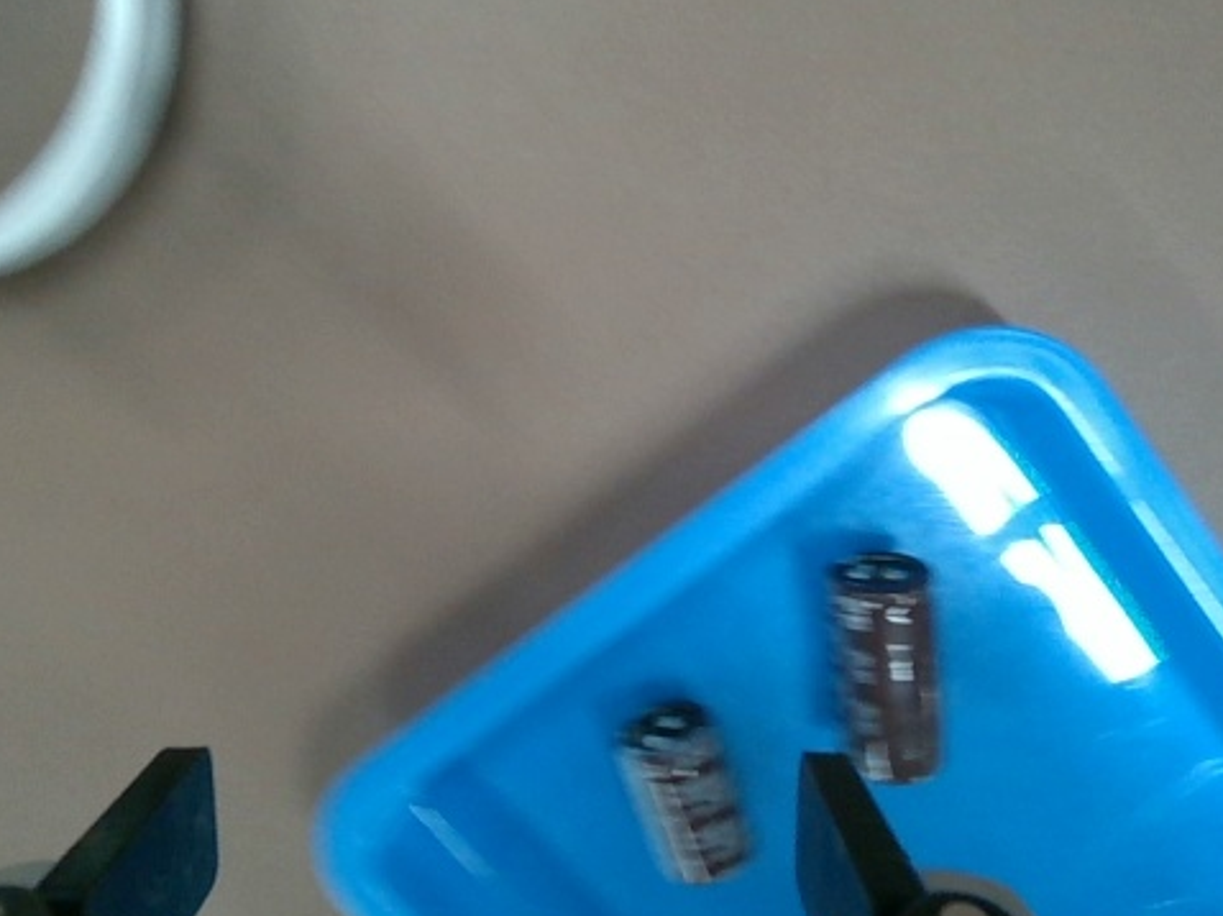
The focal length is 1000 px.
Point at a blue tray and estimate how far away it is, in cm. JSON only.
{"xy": [1155, 776], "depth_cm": 31.3}
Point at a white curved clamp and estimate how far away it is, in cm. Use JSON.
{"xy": [90, 157], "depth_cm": 25.4}
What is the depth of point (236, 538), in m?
0.302
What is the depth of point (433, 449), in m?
0.294
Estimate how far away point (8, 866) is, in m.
0.332
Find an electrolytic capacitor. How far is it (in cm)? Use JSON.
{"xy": [881, 587], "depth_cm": 27.5}
